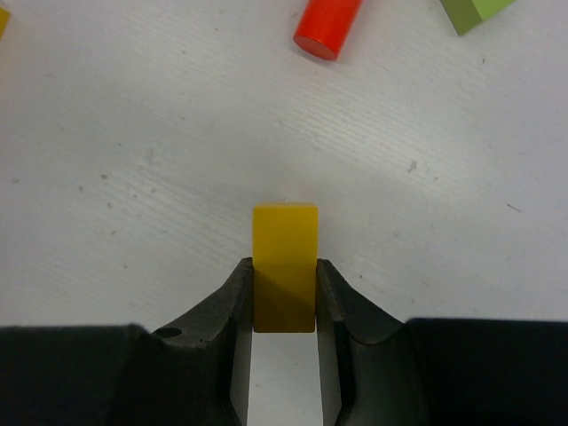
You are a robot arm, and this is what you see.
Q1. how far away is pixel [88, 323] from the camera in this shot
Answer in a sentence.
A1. In camera coordinates, pixel [88, 323] has a depth of 19.9 centimeters.

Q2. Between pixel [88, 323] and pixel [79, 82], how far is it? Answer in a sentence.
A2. Pixel [88, 323] lies at a distance from pixel [79, 82] of about 13.2 centimeters.

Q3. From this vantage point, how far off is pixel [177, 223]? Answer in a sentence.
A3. Pixel [177, 223] has a depth from the camera of 19.3 centimeters.

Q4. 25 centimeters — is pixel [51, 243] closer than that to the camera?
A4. Yes

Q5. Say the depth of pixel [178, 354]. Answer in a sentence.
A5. The distance between the lens and pixel [178, 354] is 4.5 centimeters.

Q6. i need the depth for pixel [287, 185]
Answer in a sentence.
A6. In camera coordinates, pixel [287, 185] has a depth of 18.9 centimeters.

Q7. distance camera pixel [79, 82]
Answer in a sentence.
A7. The photo places pixel [79, 82] at a depth of 17.5 centimeters.

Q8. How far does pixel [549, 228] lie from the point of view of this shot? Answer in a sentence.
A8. From the lens, pixel [549, 228] is about 19.2 centimeters away.

